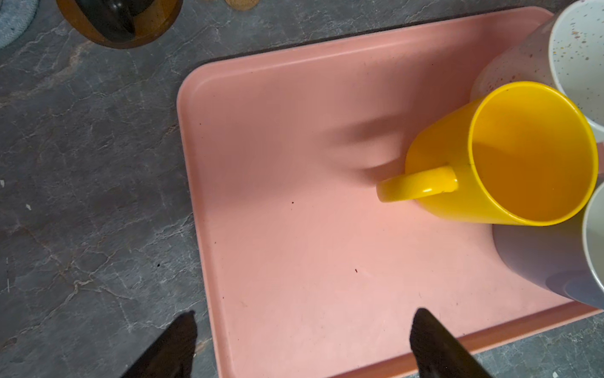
true distance the point at (x=202, y=315) to the point at (x=191, y=76):
18.7 cm
depth to the point at (x=35, y=129):
24.5 cm
the point at (x=559, y=339) range from camera:
26.5 cm
